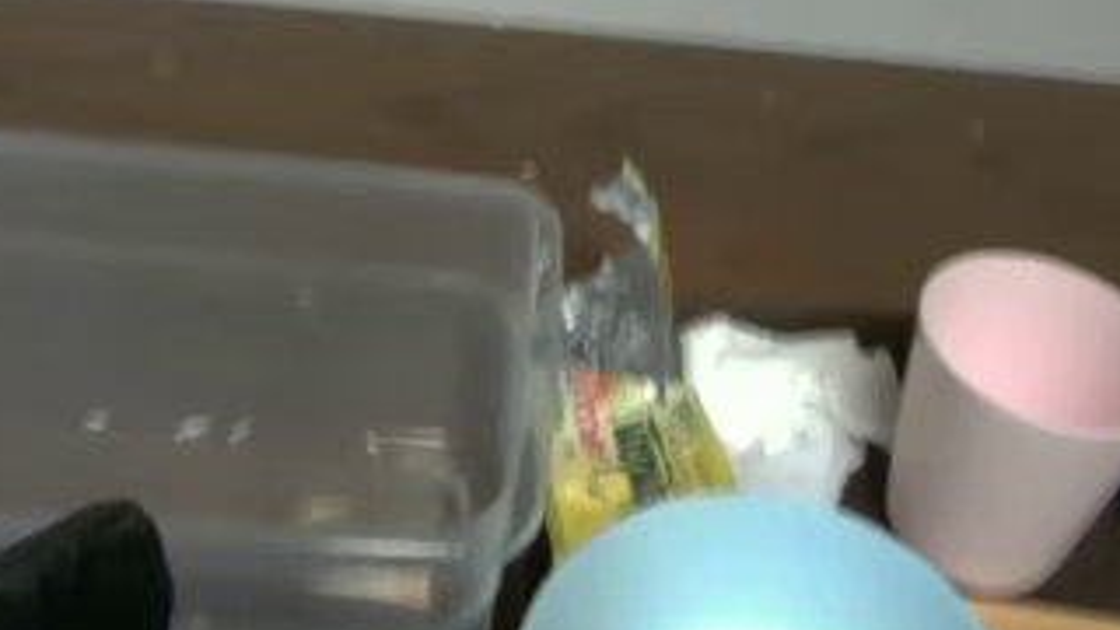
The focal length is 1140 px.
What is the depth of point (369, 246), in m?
0.323
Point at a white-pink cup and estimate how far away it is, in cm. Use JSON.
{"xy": [1041, 369], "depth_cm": 35.5}
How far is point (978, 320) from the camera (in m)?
0.352
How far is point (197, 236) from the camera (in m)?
0.318
